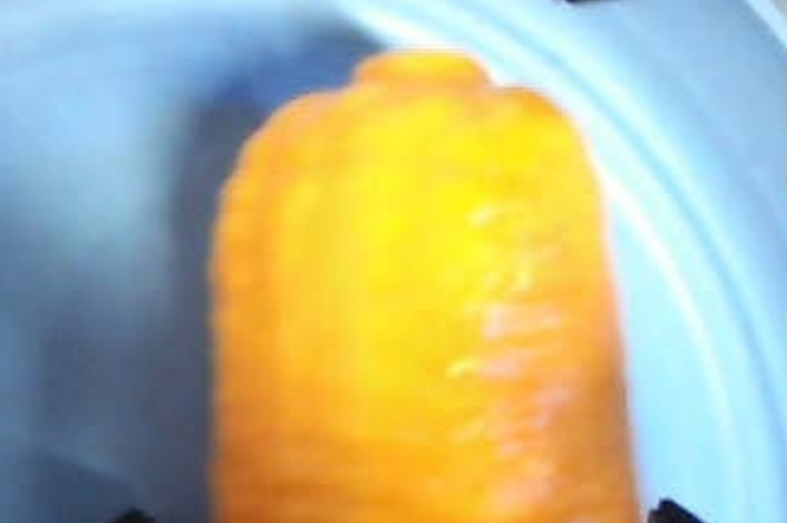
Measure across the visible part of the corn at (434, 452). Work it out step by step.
Real span: about 4.3 cm
Endpoints: (211, 459), (629, 447)
Span in the image = sqrt((629 - 211)^2 + (459 - 447)^2) = 418 px
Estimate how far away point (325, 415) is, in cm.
10.4
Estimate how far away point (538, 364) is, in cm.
10.6
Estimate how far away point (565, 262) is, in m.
0.109
